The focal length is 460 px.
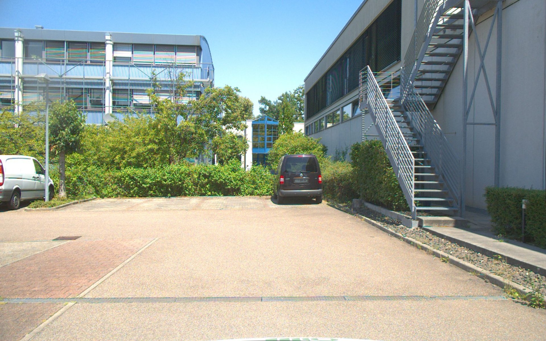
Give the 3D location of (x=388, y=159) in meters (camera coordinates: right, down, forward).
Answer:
(3.03, -0.21, 12.58)

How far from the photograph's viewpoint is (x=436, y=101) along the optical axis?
48.0 feet

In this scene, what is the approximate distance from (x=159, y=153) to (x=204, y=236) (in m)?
13.4

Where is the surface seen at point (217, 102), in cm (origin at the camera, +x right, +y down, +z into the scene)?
(-316, -329, 2436)

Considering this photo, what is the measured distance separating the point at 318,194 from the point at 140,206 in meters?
6.76

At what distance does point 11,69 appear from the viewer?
31.8 metres

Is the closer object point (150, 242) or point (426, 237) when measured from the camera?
point (426, 237)

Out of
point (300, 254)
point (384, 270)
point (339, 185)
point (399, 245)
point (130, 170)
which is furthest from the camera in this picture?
point (130, 170)

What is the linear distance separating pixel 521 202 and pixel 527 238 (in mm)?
626

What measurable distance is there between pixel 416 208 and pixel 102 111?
27.1 metres

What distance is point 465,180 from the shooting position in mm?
10774

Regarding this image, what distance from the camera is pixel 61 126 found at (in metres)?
17.8

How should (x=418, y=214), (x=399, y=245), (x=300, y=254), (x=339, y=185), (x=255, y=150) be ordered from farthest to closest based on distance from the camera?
1. (x=255, y=150)
2. (x=339, y=185)
3. (x=418, y=214)
4. (x=399, y=245)
5. (x=300, y=254)

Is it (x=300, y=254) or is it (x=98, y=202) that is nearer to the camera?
(x=300, y=254)

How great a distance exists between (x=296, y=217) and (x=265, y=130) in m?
55.6

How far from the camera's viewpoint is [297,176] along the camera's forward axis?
17.3m

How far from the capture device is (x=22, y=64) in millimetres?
31415

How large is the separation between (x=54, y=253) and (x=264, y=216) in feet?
21.6

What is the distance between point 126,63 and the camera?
32493 mm

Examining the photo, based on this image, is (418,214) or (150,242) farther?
(418,214)

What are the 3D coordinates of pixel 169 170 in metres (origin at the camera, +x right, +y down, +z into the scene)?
(-4.97, 0.14, 21.20)

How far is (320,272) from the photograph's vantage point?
6693mm

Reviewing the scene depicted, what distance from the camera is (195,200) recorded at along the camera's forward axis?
1961 cm
